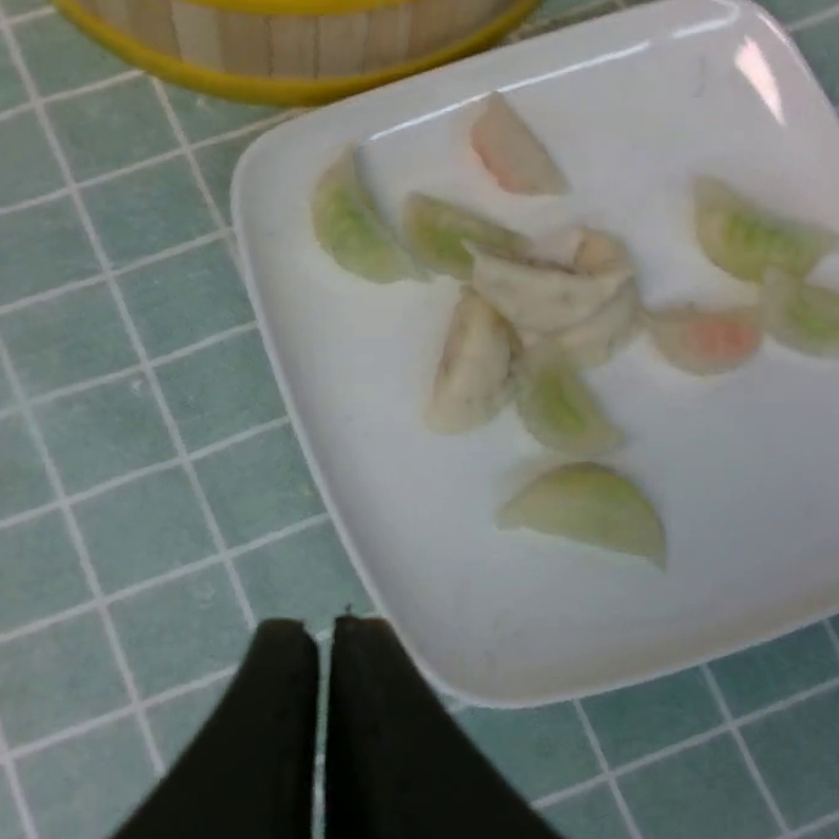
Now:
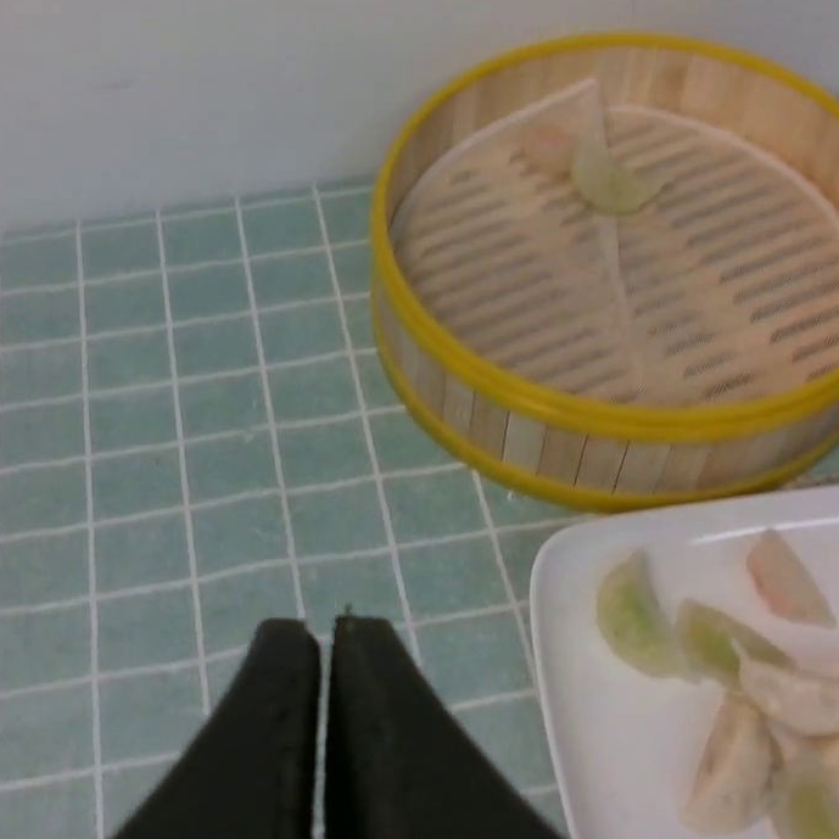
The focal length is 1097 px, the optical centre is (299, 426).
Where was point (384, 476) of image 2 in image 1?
[45, 101]
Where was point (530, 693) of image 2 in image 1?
[251, 326]
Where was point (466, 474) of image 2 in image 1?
[145, 83]
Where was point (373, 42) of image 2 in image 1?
out of view
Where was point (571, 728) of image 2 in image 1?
[299, 359]
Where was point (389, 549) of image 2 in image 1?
[68, 191]
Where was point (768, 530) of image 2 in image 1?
[493, 95]
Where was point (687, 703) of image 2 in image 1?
[419, 306]
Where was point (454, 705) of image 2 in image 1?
[170, 358]
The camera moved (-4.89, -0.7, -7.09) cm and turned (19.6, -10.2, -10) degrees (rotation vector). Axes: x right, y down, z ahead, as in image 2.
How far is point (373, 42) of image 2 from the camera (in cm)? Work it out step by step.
Same point in image 1: out of view, so can't triangulate
Depth ≈ 59.4 cm
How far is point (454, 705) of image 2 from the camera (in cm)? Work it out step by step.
Same point in image 1: (170, 358)
Lens distortion: small
Without the rotation = (170, 358) rotated by (-19.6, 10.2, 10) degrees = (346, 735)
Shift in x = 346 - 454 = -108 px
Pixels from centre = 346 - 299 = 47 px
Depth = (focal length · move right - pixels from centre · move ahead) / shift = (1097 · (-4.89) - 47 · (-7.09)) / (-108) = (-5364.33 - (-333.23)) / (-108) = -5031.1 / (-108) = 46.6 cm
